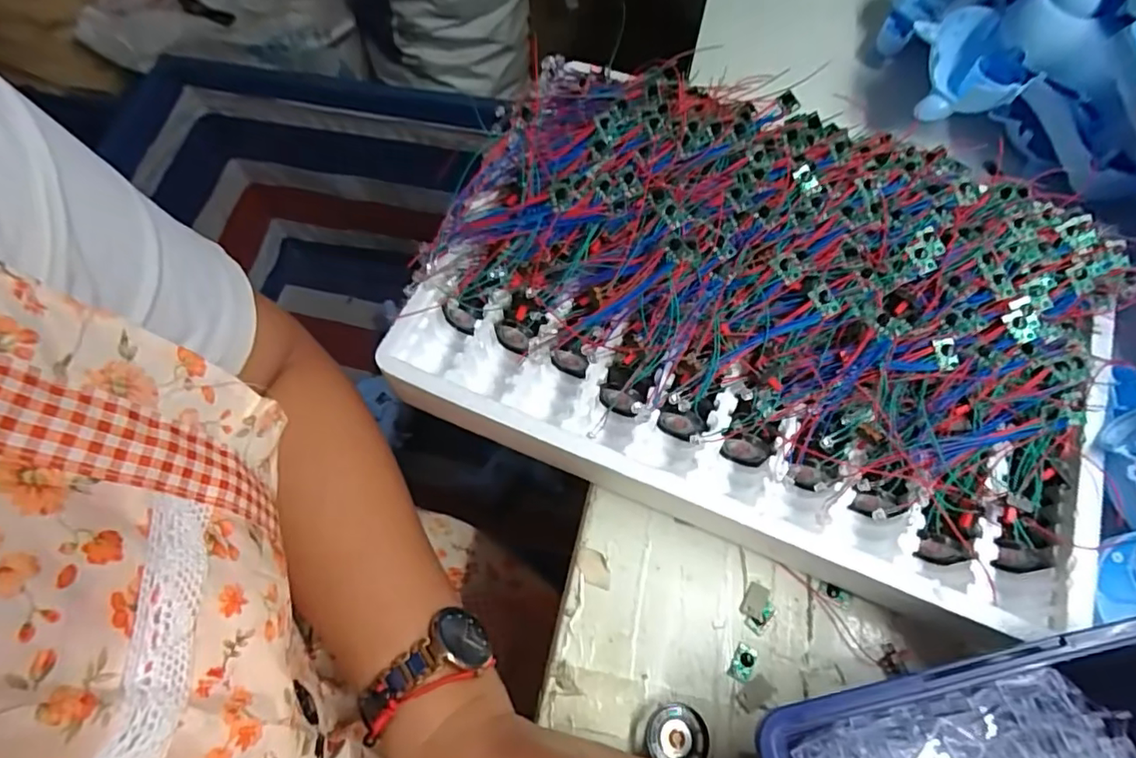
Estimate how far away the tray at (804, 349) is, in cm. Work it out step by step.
Opposite edges: (421, 258), (1098, 542)
Actual span: about 38.8 cm
Apparent span = sqrt((1098 - 421)^2 + (542 - 258)^2) = 734 px
Focal length: about 580 px
Distance = focal length * actual span / apparent span = 580 * 38.8 / 734 = 30.7 cm
